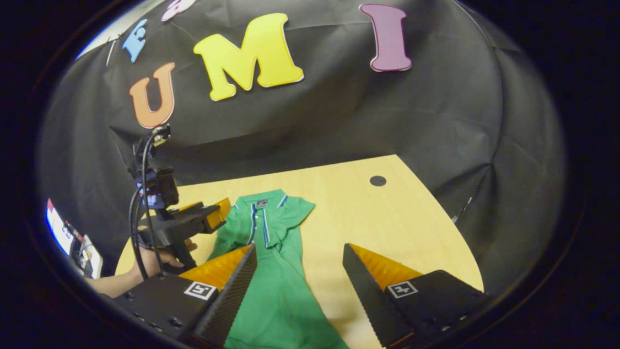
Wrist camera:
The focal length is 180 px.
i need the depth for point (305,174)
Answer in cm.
Approximately 63 centimeters.

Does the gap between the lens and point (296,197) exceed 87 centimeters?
No.

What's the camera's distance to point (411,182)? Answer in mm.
Approximately 519 millimeters.

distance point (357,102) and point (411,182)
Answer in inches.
Approximately 14 inches.

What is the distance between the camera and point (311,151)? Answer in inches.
Approximately 26 inches.

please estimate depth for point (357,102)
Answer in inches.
Approximately 20 inches.

